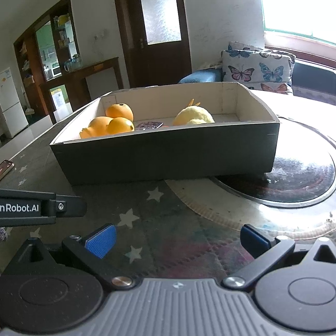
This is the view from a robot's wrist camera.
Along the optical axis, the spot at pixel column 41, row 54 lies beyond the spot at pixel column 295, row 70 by 1.5 m.
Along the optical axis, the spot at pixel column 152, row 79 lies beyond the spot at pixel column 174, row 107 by 1.9 m.
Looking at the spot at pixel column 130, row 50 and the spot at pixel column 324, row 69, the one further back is the spot at pixel column 130, row 50.
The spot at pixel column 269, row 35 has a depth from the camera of 1.7 m.
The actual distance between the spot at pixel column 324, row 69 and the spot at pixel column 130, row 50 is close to 2.2 m.
